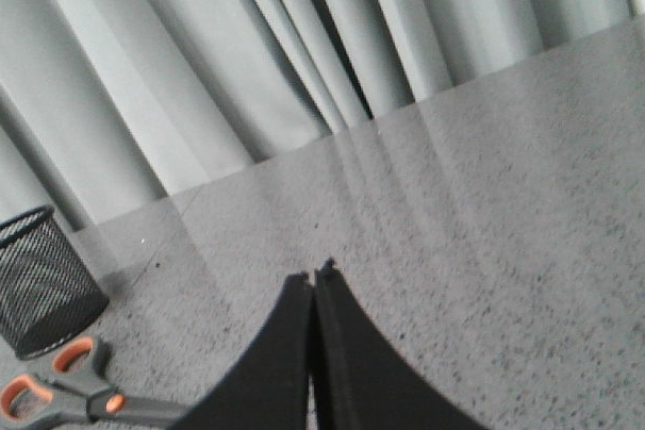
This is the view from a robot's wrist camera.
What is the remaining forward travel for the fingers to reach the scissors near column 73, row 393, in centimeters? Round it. 17cm
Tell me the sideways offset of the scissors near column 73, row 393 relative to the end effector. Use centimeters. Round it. 15cm left
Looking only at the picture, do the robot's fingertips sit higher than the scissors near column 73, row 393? yes
